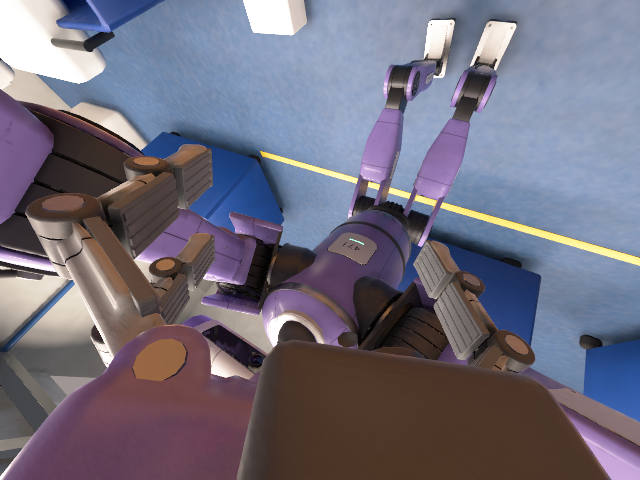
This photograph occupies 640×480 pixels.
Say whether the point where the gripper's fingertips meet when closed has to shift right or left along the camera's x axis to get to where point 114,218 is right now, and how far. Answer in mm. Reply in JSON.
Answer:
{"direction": "left", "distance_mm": 61}

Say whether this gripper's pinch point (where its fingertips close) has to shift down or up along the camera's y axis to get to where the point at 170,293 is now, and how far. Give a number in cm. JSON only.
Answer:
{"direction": "down", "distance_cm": 3.0}

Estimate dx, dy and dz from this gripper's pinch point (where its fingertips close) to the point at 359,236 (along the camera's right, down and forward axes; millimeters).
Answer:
(90, -3, 420)

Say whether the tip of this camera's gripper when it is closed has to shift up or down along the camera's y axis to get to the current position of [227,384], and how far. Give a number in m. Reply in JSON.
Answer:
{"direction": "down", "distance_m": 0.029}

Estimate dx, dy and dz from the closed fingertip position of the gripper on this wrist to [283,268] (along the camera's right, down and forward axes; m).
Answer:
(-0.071, 0.059, 0.327)

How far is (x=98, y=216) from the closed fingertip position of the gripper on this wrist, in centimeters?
10.5

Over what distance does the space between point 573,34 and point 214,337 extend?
4.591ft

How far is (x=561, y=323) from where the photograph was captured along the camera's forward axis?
2.185m

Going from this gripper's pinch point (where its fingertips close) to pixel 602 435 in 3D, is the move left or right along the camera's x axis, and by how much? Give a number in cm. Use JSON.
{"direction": "right", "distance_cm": 22.2}

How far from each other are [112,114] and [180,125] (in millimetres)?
1103

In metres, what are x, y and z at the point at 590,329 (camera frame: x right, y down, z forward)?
(2.218, 0.734, 2.058)

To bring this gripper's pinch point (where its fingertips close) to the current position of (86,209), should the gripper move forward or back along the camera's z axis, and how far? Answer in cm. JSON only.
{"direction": "back", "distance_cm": 8.6}

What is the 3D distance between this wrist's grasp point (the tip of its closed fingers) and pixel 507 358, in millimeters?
104

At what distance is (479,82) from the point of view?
2.204 feet

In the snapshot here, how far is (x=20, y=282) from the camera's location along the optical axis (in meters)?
4.109

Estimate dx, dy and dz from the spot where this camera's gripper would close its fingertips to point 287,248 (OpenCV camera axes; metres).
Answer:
(-0.067, 0.022, 0.359)

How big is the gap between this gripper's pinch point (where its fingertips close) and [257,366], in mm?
269

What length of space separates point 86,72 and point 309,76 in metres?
1.173

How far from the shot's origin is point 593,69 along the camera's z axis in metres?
0.889

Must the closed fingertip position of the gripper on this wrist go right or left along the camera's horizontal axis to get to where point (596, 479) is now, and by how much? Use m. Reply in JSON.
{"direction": "right", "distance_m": 0.022}
